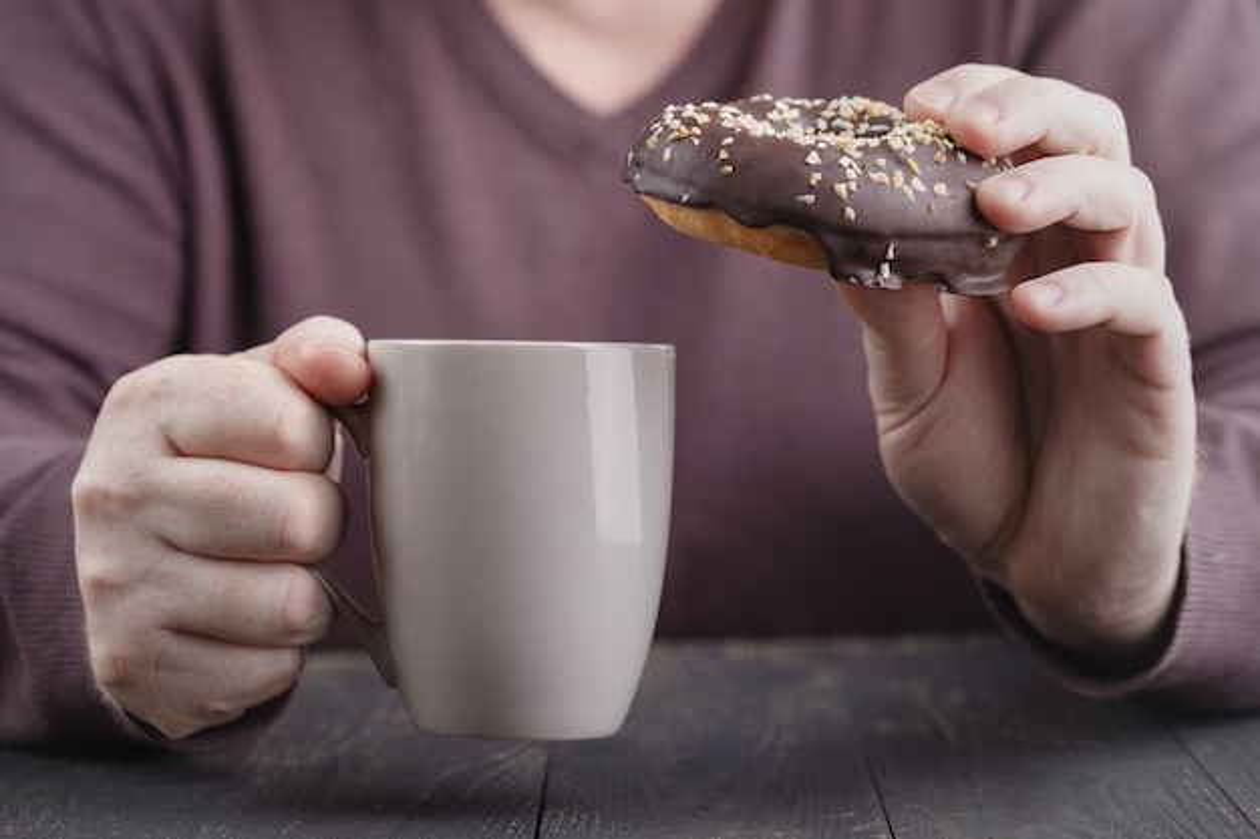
Tip to tip, the mug handle measures about 3.0 in.
The real width of the white ceramic mug is roughly 3.6 in.
At full length, the mug rim measures close to 3.0 in.
At its longest, the chocolate glazed donut measures roughly 4.0 in.
